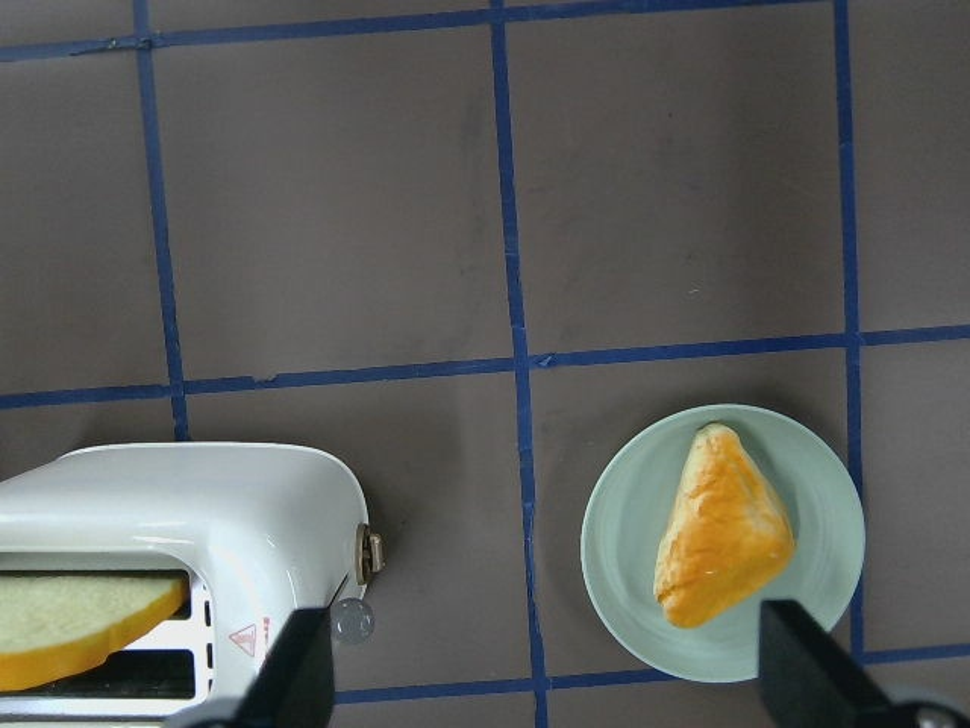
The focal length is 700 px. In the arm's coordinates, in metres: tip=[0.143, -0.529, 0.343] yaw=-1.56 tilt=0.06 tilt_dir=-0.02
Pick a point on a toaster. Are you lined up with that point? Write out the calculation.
Toaster: pixel (261, 527)
Going straight down, the gripper lands at: (506, 431)
Gap right in the picture ~ -0.128 m
Gap up in the picture ~ -0.029 m
Picture right, in the arm's axes = (cos(yaw), sin(yaw)) = (cos(-1.56), sin(-1.56)) = (0.011, -1.000)
Picture up, in the arm's axes = (-sin(yaw), cos(yaw)) = (1.000, 0.011)
Move = gap right * picture right + gap up * picture up = -0.128 * (0.011, -1.000) + (-0.029) * (1.000, 0.011) = (-0.030, 0.128) m
New position = tip + move = (0.143, -0.529) + (-0.030, 0.128) = (0.113, -0.401) m
Distance to move = sqrt((-0.030)**2 + 0.128**2) = 0.131 m
Lined up (within 0.02 m)? 0.131 >= 0.02, so no
